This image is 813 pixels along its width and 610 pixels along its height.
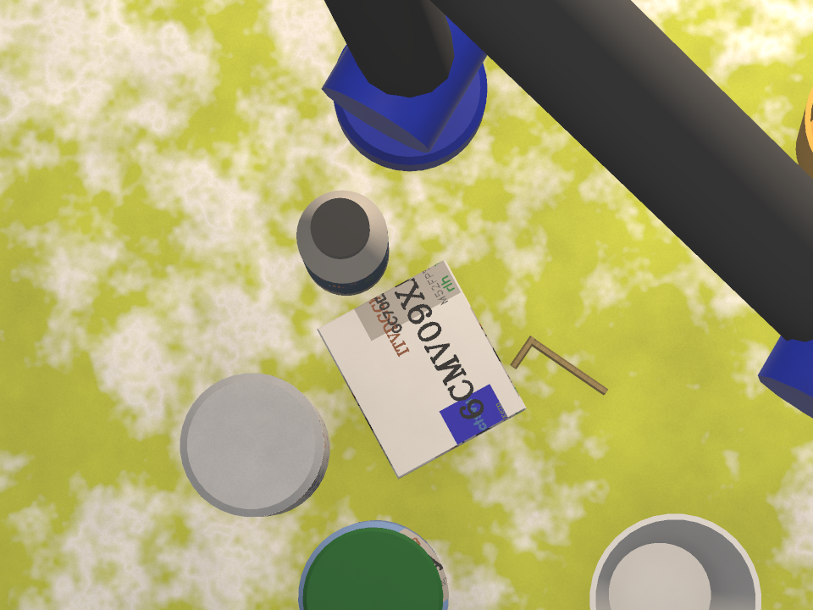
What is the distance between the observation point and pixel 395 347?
4.570 feet

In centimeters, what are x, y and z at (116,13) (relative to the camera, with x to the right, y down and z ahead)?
(-16.3, -16.4, 143.9)

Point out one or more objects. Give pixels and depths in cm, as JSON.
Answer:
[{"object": "box", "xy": [422, 368], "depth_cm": 139.2}, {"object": "bottle", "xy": [343, 242], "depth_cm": 129.4}]

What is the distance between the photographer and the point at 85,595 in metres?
1.41

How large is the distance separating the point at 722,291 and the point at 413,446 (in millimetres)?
196

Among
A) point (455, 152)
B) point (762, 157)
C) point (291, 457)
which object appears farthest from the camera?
point (455, 152)

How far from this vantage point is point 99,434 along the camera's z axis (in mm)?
1420

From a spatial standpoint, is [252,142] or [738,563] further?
[252,142]

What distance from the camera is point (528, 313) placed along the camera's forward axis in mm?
1426

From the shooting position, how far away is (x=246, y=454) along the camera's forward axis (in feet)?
4.30

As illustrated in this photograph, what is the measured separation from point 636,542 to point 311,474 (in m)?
0.19

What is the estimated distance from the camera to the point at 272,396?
131.2 cm

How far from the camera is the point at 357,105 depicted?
51.37 inches

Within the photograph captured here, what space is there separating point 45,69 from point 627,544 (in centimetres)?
41.9

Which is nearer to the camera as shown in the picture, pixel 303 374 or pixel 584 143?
pixel 584 143

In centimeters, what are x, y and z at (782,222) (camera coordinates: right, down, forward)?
(13.4, -2.9, 91.2)

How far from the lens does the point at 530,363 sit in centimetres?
142.3

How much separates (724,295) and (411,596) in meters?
0.27
